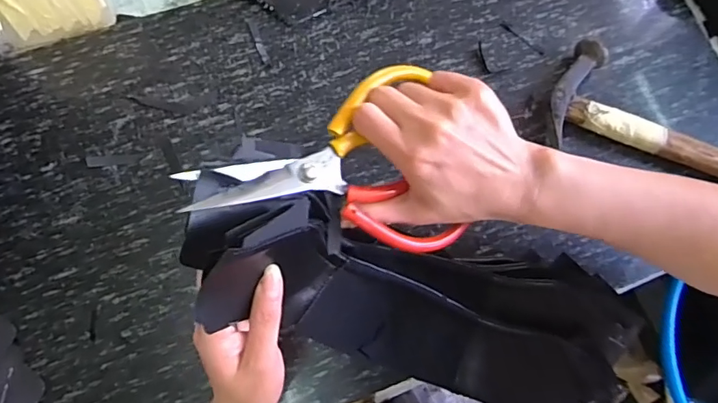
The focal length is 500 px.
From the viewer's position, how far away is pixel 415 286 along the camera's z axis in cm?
39.0

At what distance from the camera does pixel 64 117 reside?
0.463 metres

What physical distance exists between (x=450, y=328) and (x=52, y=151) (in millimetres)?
383

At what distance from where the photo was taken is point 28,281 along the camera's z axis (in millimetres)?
427

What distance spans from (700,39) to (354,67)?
1.193 feet

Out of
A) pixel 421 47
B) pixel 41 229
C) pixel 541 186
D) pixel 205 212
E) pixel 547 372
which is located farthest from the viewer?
pixel 421 47

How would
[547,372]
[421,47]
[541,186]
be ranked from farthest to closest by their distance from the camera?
[421,47]
[547,372]
[541,186]

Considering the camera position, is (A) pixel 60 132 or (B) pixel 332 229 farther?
(A) pixel 60 132

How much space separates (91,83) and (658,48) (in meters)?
0.562

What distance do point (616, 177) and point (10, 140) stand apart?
1.643ft

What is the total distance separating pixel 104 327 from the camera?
422mm

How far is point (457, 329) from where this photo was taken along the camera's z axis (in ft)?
1.287

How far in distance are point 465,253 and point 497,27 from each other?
23.4 centimetres

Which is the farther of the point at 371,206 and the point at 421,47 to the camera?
the point at 421,47

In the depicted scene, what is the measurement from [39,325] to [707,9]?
0.721 m

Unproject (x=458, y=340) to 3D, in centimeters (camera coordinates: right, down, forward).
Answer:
(7.8, 10.9, 39.3)

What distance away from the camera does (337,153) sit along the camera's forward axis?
31.6cm

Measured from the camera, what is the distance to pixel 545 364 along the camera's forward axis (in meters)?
0.392

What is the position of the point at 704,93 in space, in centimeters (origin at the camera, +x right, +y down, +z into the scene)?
(34.8, -10.8, 50.6)

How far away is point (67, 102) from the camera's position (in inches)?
18.41

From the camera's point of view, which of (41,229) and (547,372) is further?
(41,229)

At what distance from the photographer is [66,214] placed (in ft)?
1.447

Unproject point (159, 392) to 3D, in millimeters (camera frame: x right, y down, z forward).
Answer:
(-164, 156, 412)
